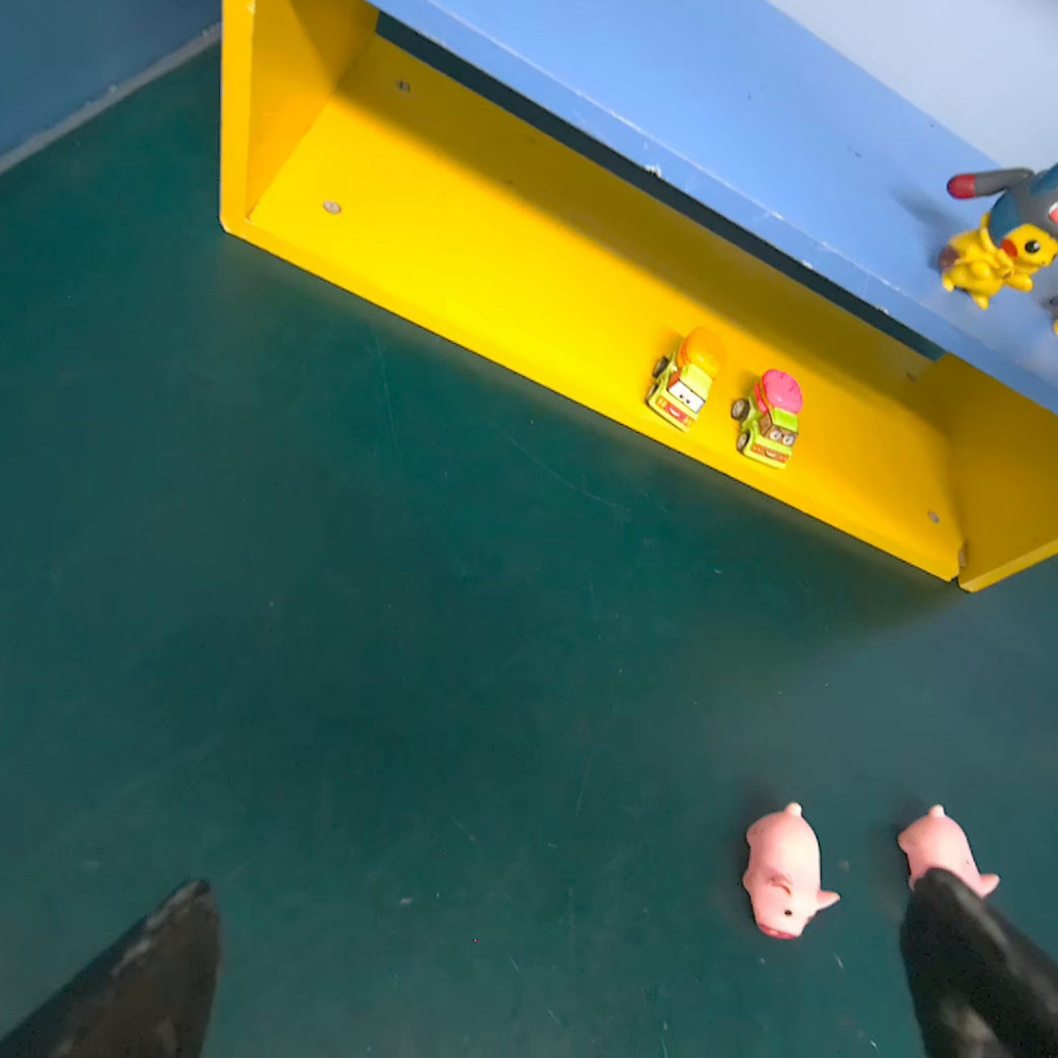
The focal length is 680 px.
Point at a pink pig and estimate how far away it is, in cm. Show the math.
Pixel: (782, 873)
Opposite edges: (745, 888), (818, 861)
Span in pixels = √((818 − 745)² + (888 − 861)²) = 78 px
Physical span ≈ 3.3 cm
Depth = focal length × physical span / span in pixels = 680 × 3.3 / 78 = 28.8 cm
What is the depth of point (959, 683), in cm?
40.8
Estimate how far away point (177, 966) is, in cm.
7.9
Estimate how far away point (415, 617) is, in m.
0.290
